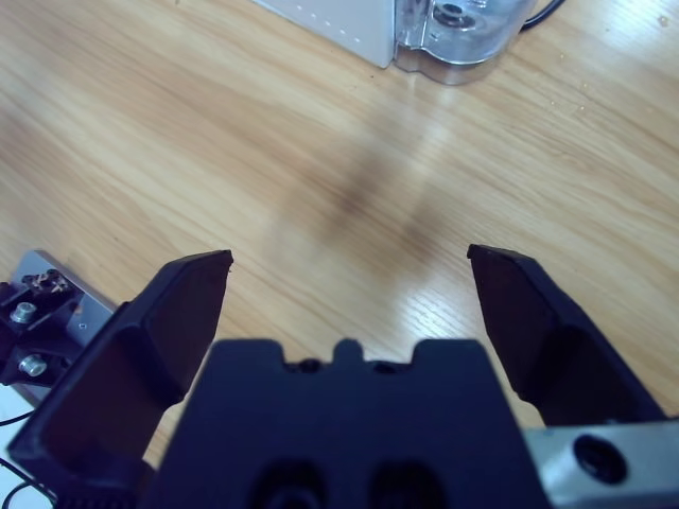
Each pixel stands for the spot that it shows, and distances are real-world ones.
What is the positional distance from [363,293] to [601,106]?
208 millimetres

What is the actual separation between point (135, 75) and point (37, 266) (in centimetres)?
18.2

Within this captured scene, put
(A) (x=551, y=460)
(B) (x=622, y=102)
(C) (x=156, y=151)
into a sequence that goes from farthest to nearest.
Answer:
1. (C) (x=156, y=151)
2. (B) (x=622, y=102)
3. (A) (x=551, y=460)

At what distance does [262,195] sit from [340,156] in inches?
2.63

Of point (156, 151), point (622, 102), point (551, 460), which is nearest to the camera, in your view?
point (551, 460)

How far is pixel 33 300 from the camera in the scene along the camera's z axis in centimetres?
24.0

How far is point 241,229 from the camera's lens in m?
0.25

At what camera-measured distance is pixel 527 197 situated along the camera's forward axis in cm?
21.8

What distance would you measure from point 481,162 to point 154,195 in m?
0.26

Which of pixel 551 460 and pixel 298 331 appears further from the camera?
pixel 298 331

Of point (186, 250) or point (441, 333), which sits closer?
point (441, 333)

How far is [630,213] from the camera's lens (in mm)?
210

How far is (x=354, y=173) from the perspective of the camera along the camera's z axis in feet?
0.77

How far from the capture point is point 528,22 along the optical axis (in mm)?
210

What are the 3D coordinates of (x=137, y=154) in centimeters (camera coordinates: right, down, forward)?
(-17.3, -9.4, 25.8)

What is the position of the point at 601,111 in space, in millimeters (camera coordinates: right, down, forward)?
(172, -107, 211)

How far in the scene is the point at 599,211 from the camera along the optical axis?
21.3 centimetres

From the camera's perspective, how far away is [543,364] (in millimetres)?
79

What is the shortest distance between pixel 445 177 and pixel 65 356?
328mm

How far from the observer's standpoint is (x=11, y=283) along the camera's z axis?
272mm

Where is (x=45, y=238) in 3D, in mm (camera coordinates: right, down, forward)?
(-268, -27, 273)

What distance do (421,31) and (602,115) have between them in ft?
0.45
